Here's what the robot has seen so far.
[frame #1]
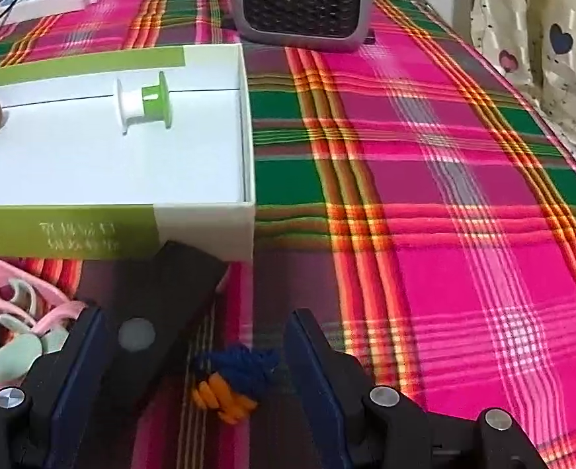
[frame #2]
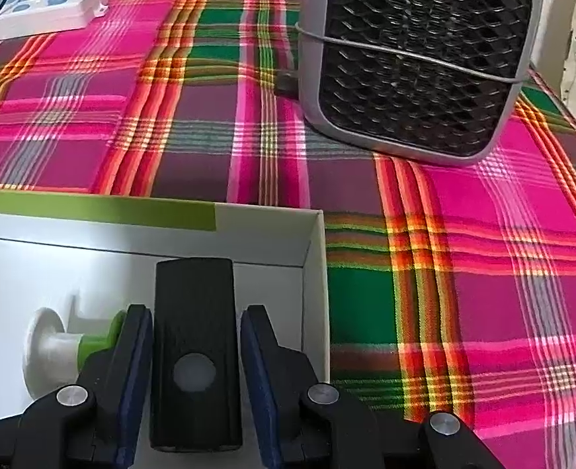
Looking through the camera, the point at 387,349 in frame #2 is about 150 millimeters away.
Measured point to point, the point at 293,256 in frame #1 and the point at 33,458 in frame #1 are 136 millimeters apart.
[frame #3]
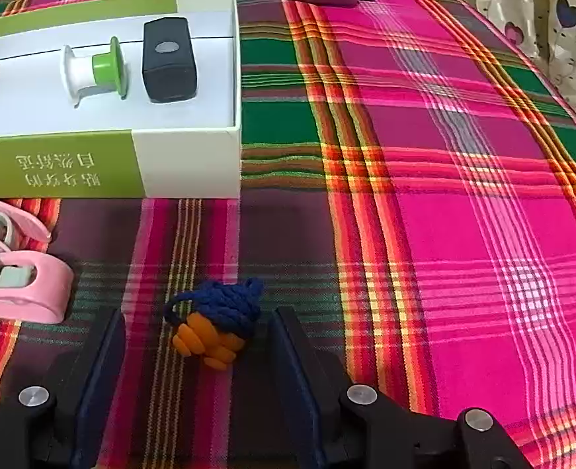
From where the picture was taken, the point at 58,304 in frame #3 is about 114 millimeters away.
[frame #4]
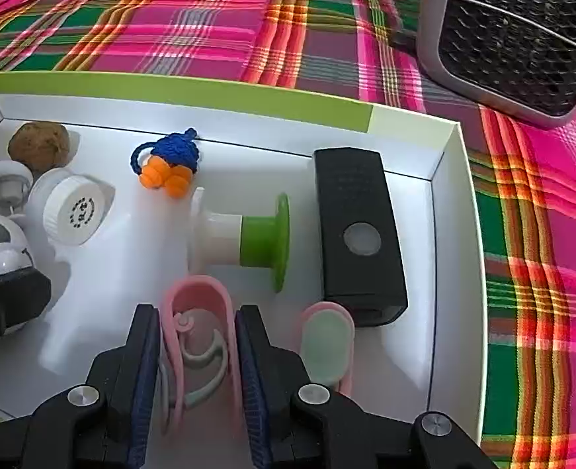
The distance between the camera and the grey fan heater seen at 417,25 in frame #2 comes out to 153 millimeters.
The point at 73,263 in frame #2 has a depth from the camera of 153 millimeters.
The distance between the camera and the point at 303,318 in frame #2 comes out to 149 millimeters.
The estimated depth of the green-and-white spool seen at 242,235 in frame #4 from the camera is 124 millimeters.
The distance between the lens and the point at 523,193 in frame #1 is 224 millimeters.
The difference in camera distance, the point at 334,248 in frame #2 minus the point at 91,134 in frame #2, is -29 millimeters.
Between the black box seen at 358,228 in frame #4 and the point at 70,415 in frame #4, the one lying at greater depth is the black box seen at 358,228 in frame #4.
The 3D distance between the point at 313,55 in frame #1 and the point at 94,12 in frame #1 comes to 275 millimeters.
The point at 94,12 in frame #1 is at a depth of 378 millimeters.
